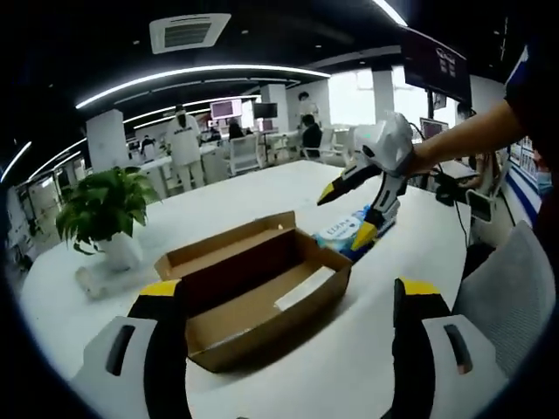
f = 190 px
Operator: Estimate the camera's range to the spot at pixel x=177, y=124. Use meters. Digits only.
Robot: 2.141
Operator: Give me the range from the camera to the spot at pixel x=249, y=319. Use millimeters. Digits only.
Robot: 280
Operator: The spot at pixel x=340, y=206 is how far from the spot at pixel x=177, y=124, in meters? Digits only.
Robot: 2.559
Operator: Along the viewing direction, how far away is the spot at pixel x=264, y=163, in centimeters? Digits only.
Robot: 416.0
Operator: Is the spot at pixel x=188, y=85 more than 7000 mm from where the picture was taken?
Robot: Nope.
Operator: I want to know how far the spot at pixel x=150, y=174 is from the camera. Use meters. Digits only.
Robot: 2.387
